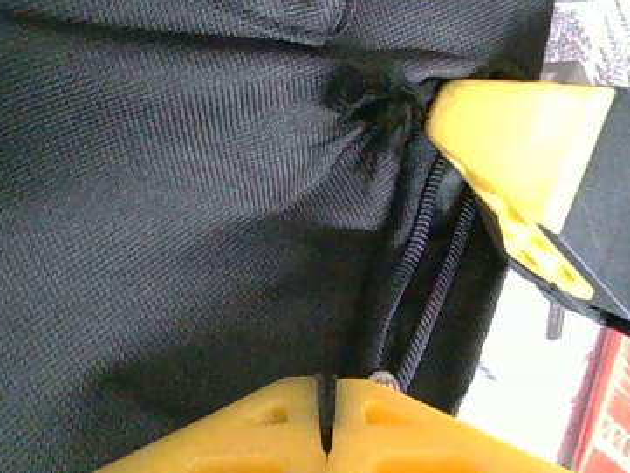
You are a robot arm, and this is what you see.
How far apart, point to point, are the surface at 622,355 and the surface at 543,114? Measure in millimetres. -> Around 328 mm
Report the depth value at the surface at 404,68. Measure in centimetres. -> Around 15.1 cm
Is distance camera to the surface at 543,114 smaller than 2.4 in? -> No
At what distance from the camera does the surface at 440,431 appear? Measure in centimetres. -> Around 7.7 cm
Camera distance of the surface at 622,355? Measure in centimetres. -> Around 43.0 cm
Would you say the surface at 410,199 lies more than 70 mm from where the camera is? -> Yes
